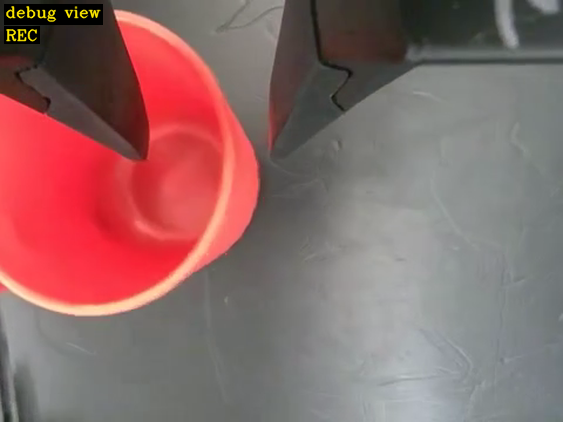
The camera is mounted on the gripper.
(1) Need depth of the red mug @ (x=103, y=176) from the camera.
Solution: 172 mm
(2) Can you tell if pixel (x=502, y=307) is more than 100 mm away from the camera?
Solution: yes
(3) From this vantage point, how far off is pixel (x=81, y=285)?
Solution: 115 mm
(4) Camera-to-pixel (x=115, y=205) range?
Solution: 177 mm
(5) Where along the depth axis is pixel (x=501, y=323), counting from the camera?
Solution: 179 mm
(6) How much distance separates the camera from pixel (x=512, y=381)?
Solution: 180 mm
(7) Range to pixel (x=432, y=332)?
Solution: 181 mm
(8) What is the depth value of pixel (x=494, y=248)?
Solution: 179 mm
